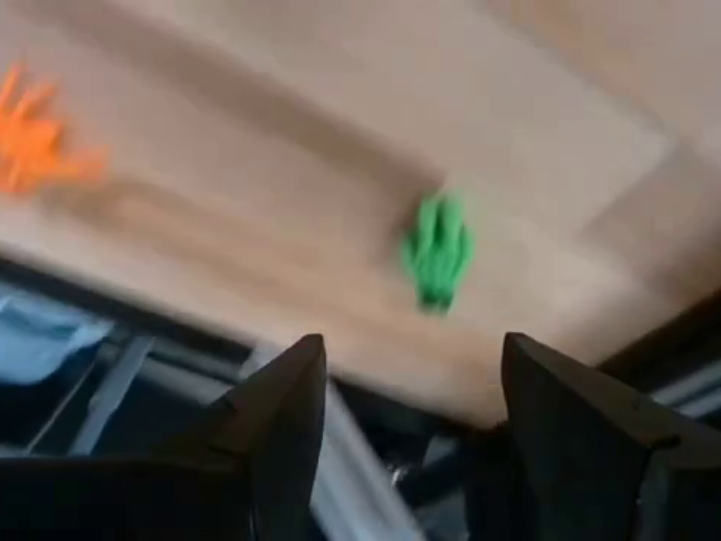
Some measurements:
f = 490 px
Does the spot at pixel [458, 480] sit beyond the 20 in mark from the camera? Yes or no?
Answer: no
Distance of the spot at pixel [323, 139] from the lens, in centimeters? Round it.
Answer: 11
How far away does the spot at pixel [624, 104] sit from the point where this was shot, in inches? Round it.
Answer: 4
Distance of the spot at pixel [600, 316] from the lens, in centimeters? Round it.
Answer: 15
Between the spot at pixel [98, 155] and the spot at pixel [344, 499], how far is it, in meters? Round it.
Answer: 0.13
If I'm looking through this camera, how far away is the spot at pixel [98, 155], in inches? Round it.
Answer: 5
